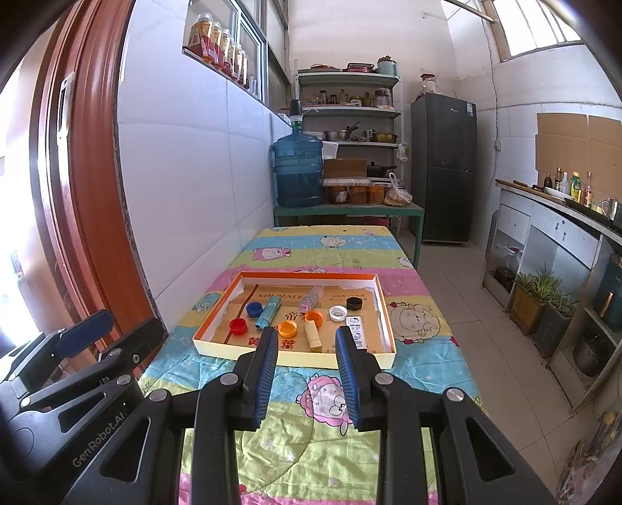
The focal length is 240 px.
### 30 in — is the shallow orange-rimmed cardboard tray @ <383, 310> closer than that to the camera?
yes

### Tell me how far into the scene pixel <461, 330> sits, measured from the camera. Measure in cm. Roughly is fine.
about 106 cm

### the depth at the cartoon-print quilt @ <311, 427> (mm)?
about 238 mm

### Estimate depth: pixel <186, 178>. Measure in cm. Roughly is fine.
about 44 cm

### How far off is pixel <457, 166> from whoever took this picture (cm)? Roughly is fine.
about 176 cm

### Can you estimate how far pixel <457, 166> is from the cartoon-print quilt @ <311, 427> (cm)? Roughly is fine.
about 238 cm

